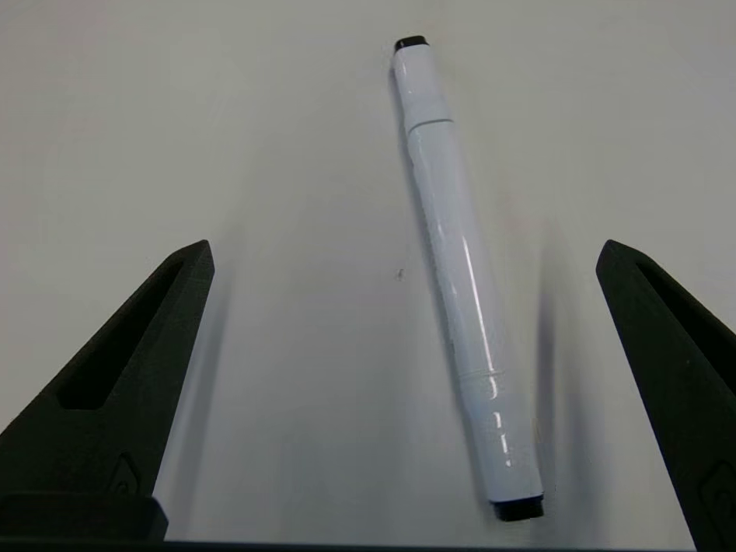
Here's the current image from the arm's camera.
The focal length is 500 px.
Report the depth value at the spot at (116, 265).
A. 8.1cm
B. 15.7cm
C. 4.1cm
B
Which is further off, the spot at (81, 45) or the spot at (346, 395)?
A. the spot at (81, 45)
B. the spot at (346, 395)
A
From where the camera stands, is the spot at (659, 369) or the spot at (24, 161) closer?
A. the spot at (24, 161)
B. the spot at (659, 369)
B
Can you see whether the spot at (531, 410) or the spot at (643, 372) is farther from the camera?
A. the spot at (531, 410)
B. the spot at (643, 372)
A
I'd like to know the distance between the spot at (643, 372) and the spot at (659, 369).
0.6cm
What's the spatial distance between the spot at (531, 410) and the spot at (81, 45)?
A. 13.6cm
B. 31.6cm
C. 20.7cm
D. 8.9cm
C
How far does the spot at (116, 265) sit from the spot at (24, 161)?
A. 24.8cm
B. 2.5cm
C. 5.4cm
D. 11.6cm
C
